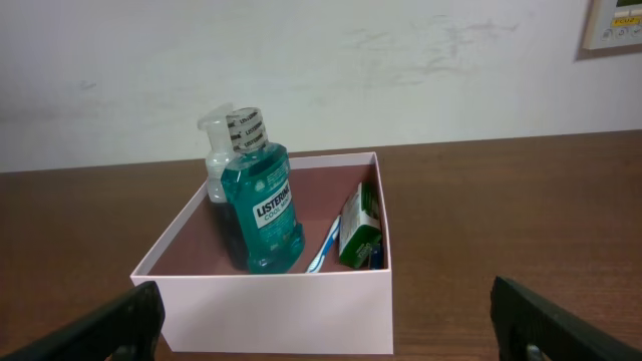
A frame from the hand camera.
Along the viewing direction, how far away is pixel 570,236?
About 347 mm
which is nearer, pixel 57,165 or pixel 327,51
Pixel 327,51
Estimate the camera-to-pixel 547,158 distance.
About 499 mm
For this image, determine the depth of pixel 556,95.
About 538 mm
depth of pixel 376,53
About 545 mm
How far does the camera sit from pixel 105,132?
About 686 mm
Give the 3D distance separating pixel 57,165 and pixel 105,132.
About 177 mm
